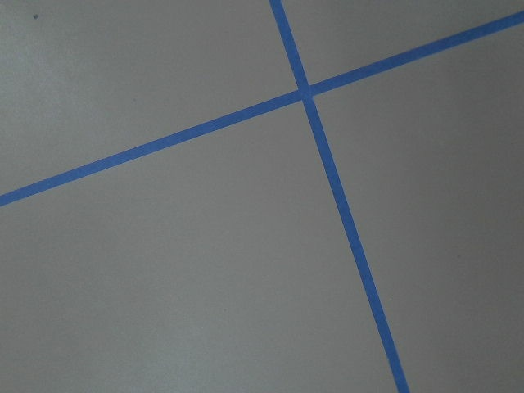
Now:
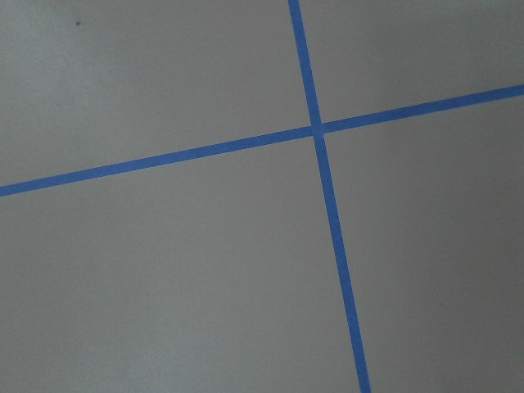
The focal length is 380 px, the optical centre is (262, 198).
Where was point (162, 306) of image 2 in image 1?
[170, 301]
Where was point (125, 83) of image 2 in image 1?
[96, 73]
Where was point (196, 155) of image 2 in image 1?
[182, 138]
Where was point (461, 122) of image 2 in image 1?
[456, 63]
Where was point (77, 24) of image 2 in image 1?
[35, 17]
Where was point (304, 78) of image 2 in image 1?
[283, 40]
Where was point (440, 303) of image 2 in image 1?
[458, 256]
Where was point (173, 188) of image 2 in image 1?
[163, 177]
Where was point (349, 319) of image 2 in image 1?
[365, 286]
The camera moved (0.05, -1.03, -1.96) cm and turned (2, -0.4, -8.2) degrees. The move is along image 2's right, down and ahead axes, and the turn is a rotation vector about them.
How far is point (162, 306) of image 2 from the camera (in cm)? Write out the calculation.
Same point in image 1: (170, 301)
Lens distortion: small
Without the rotation = (170, 301) rotated by (-2, 0.4, 8.2) degrees = (157, 301)
Shift in x = 157 - 162 = -5 px, too small to triangulate
Depth by eye ≈ 38.0 cm
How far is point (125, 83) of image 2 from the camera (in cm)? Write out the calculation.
Same point in image 1: (96, 73)
Lens distortion: small
Without the rotation = (96, 73) rotated by (-2, 0.4, 8.2) degrees = (119, 66)
Shift in y = 66 - 83 = -17 px
Pixels from centre = 66 - 198 = -132 px
Depth = (focal length · move down - pixels from centre · move ahead) / shift = (380 · (-1.03) - (-132) · (-1.96)) / (-17) = (-391.4 - 258.72) / (-17) = -650.12 / (-17) = 38.2 cm
